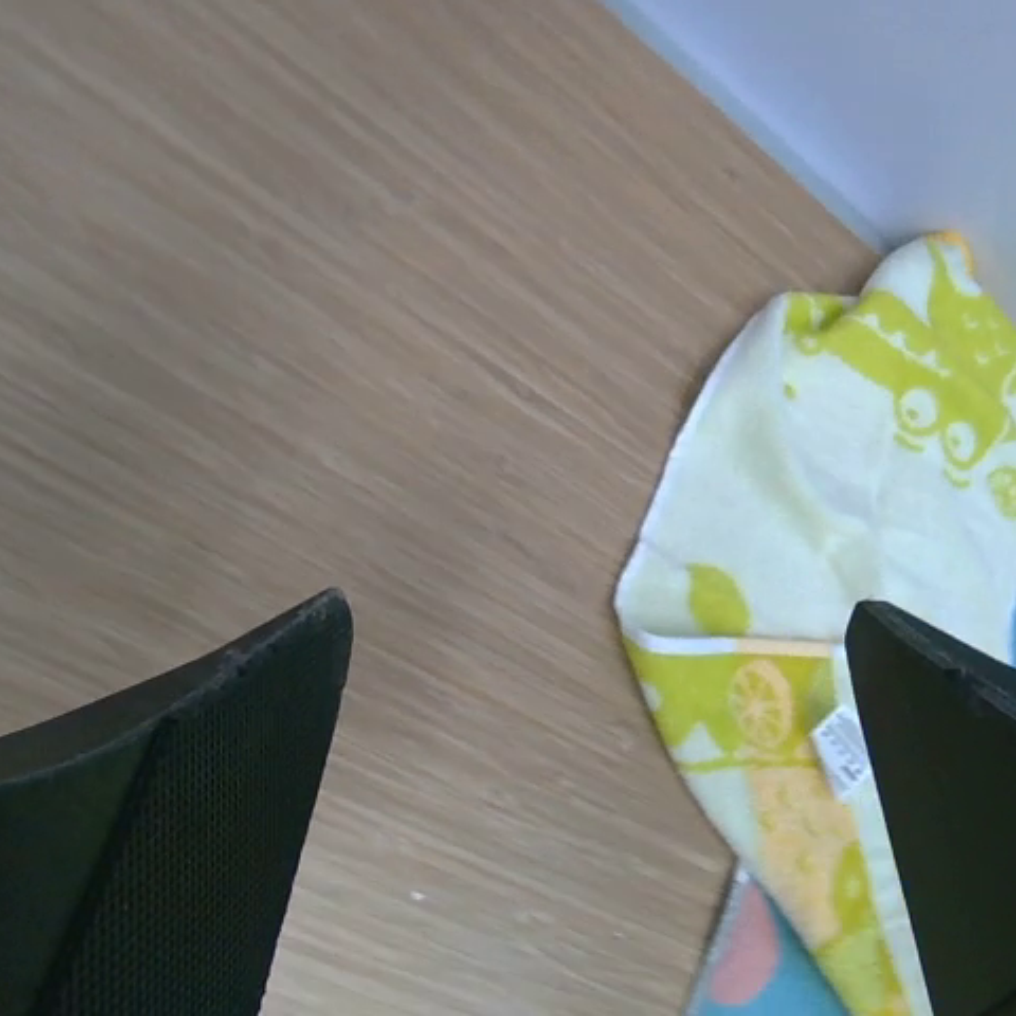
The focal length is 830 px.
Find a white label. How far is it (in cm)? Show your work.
Pixel: (841, 746)
Opposite edges: (830, 717), (857, 788)
Size in pixels = √((857 − 830)² + (788 − 717)²) = 76 px
Physical size ≈ 3.4 cm
Distance from the camera = focal length × physical size ÷ size in pixels = 830 × 3.4 ÷ 76 = 37.1 cm
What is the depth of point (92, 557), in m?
0.255
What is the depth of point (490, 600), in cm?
31.9
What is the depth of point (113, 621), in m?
0.254
